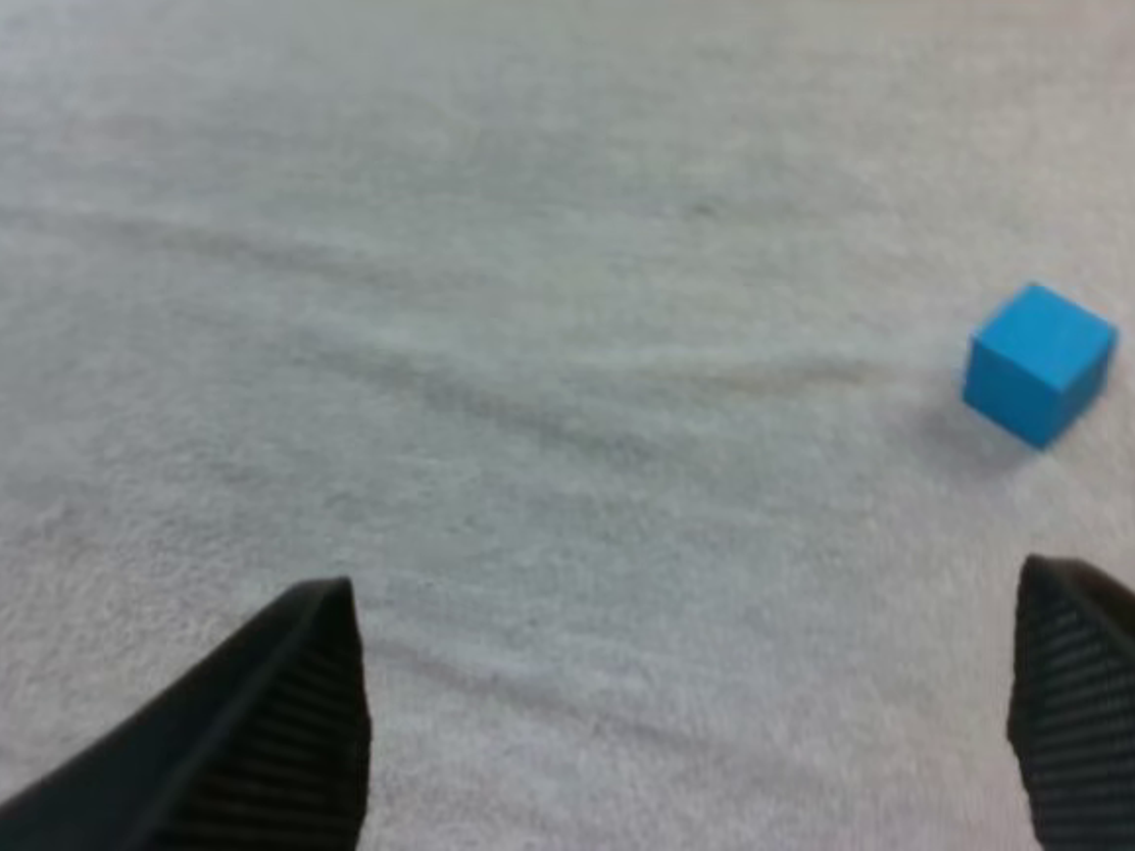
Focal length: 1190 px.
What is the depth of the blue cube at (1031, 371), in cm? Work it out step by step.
Real span ≈ 5.3 cm
Edges: (997, 422), (1076, 304)
Span in the image = √((1076 - 997)² + (422 - 304)²) = 142 px
Depth = focal length × real span / span in the image = 1190 × 5.3 / 142 = 44.4 cm
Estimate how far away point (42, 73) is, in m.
0.692
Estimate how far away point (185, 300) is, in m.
0.562
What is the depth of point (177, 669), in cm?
44.1
